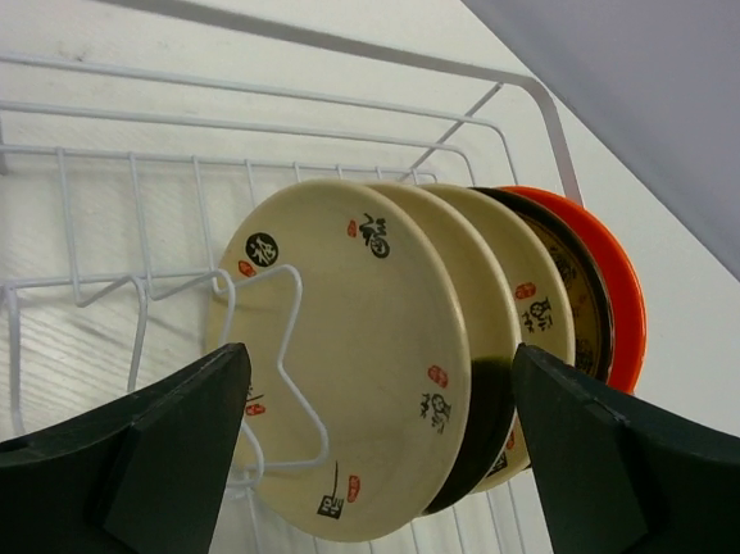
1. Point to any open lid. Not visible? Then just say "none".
none
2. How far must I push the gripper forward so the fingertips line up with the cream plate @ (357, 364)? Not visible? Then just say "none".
around 2.5 cm
